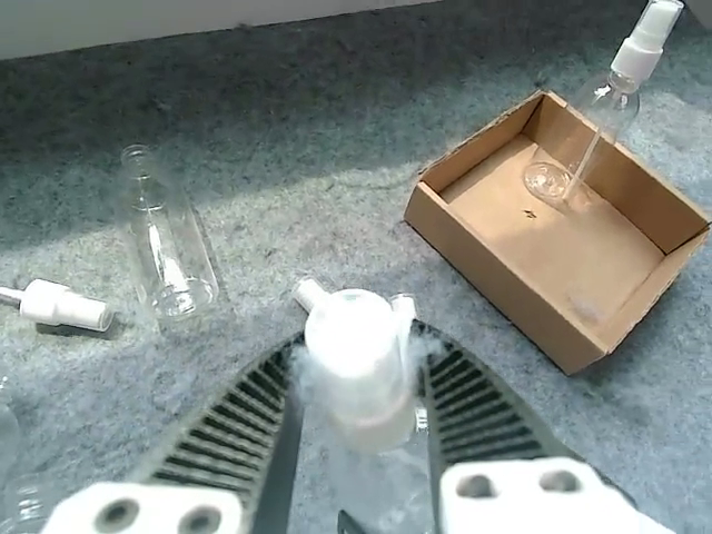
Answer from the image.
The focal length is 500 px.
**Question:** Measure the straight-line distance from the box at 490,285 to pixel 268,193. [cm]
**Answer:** 16.2 centimetres

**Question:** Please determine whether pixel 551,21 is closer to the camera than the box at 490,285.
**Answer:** no

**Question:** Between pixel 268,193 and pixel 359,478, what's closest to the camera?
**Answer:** pixel 359,478

